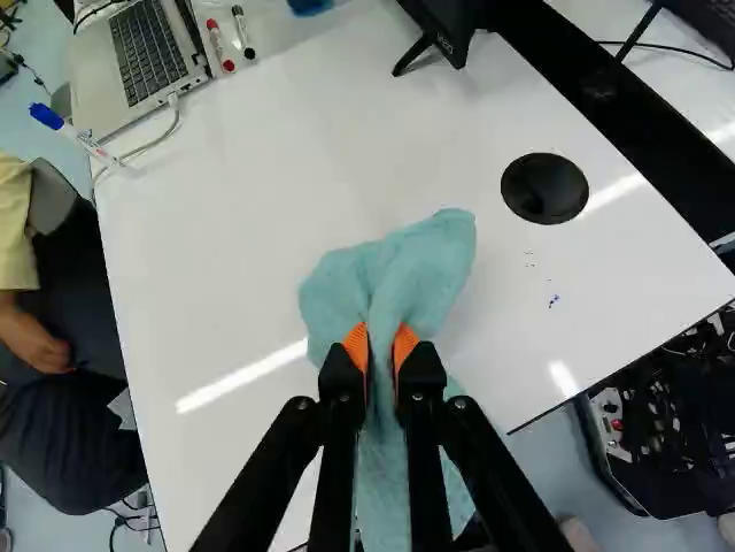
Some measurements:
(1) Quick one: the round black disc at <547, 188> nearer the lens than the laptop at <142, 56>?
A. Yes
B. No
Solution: A
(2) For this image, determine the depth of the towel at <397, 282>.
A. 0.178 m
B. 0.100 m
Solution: A
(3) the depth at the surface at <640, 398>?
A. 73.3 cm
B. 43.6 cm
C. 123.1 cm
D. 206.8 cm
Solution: A
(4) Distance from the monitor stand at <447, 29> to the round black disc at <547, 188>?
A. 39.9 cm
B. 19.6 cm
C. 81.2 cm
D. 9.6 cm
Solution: B
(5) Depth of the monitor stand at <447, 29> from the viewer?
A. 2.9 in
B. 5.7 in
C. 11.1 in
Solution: C
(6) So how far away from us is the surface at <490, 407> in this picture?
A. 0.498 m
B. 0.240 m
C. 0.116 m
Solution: B
